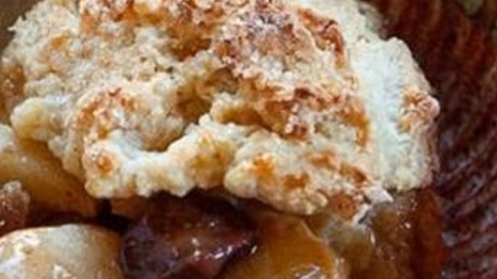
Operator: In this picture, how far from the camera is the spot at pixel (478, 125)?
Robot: It's about 41.7 cm away.
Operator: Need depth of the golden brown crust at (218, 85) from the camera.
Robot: The depth is 39.5 cm.
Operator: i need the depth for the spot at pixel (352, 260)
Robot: 38.9 cm or so.
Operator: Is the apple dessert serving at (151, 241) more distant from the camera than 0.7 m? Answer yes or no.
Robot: No.
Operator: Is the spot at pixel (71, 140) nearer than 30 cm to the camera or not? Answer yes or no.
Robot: No.
